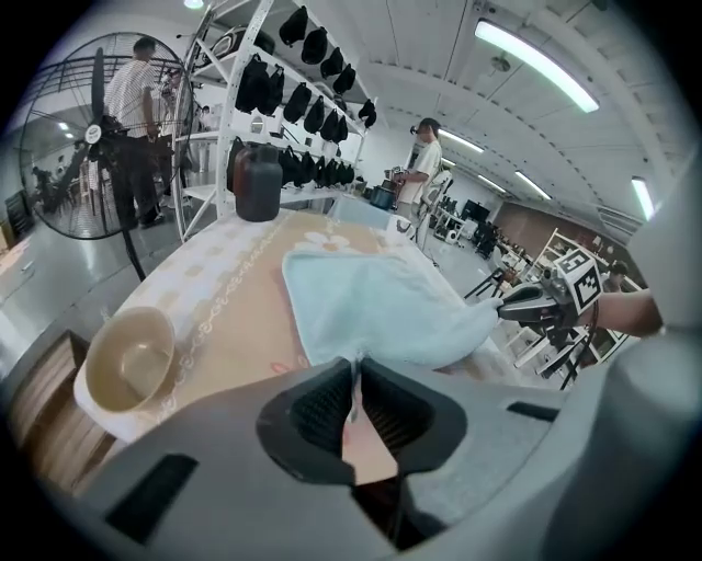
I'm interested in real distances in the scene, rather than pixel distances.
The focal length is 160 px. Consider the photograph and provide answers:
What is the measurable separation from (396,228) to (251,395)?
0.57 meters

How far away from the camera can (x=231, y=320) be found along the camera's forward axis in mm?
194

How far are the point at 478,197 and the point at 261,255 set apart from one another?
7.05 metres

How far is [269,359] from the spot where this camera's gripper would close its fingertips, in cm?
13.0

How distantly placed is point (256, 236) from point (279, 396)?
41.6cm

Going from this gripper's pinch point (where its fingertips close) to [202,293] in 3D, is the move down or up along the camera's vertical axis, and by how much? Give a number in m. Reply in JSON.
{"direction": "up", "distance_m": 0.030}

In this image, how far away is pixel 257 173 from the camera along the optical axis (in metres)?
0.36

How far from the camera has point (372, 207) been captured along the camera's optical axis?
166.2 centimetres

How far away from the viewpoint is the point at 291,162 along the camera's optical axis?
90.0cm

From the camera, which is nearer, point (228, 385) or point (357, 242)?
point (228, 385)

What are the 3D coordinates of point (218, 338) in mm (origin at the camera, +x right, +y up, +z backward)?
(-168, -75, -168)

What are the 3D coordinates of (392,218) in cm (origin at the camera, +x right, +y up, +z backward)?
(13.8, 20.9, -55.3)

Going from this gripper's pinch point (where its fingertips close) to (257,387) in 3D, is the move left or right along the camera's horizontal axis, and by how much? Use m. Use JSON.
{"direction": "left", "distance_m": 0.053}

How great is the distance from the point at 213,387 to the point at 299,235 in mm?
403

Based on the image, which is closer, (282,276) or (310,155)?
(282,276)

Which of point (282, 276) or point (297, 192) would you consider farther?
point (297, 192)

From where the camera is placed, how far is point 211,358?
14.6cm

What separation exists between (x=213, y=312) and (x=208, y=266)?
0.383 ft

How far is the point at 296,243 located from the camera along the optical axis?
1.329ft

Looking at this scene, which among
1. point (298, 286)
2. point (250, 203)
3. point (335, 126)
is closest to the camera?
point (298, 286)

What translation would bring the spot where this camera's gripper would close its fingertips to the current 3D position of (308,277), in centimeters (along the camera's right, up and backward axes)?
(-8.3, 5.4, -16.9)

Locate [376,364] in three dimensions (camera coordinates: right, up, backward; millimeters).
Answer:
(15, -55, -97)

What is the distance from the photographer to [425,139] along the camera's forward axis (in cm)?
130.2

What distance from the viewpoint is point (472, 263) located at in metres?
3.71

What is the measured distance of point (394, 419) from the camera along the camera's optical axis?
72mm

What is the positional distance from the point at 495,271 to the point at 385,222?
151.1cm

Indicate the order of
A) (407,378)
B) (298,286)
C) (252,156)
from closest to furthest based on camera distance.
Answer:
(407,378) < (298,286) < (252,156)
